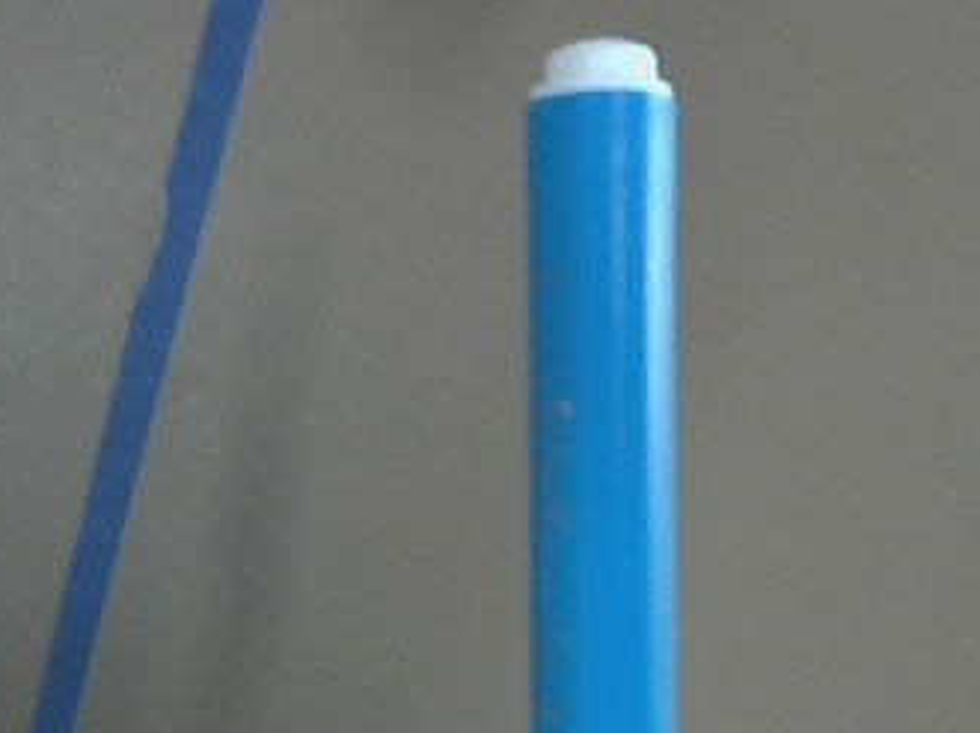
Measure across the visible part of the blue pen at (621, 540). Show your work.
Real span: about 1.3 cm
Edges: (533, 540), (672, 540)
Apparent span = 672 - 533 = 139 px
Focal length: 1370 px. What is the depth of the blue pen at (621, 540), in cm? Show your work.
Distance from the camera = focal length * real span / apparent span = 1370 * 1.3 / 139 = 12.8 cm
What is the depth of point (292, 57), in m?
0.280
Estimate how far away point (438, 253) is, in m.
0.309
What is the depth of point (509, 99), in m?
0.296
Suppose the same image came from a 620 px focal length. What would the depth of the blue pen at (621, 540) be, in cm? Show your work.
Distance from the camera = focal length * real span / apparent span = 620 * 1.3 / 139 = 5.8 cm
